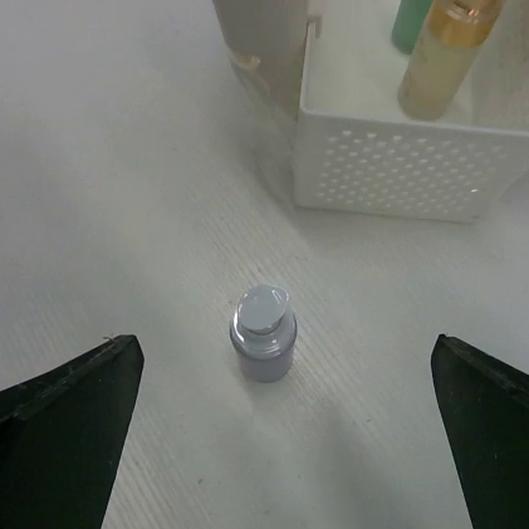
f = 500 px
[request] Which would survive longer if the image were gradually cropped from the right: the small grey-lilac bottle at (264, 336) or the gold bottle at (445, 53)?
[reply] the small grey-lilac bottle
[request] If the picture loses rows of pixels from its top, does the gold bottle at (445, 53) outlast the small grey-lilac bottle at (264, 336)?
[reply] no
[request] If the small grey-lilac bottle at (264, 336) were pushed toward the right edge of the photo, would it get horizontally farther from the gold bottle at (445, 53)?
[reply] no
